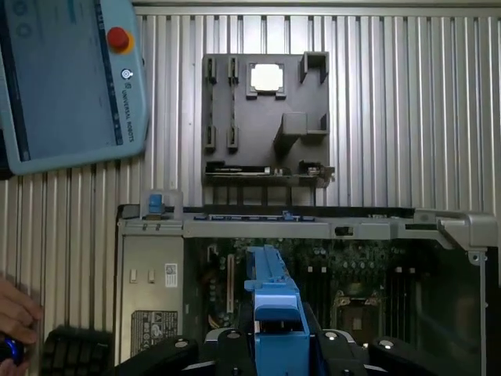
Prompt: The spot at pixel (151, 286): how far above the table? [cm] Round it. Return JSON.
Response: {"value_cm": 16}

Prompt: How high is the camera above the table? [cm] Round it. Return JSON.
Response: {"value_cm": 50}

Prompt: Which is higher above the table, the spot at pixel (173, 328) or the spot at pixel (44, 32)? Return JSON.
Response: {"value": "spot at pixel (173, 328)"}

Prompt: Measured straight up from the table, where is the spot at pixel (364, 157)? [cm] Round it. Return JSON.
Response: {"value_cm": 0}

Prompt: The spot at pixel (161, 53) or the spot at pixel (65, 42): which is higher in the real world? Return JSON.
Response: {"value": "spot at pixel (65, 42)"}

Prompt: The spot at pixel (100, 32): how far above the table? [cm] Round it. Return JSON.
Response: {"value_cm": 4}

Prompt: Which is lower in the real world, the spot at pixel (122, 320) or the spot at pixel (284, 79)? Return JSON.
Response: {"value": "spot at pixel (284, 79)"}

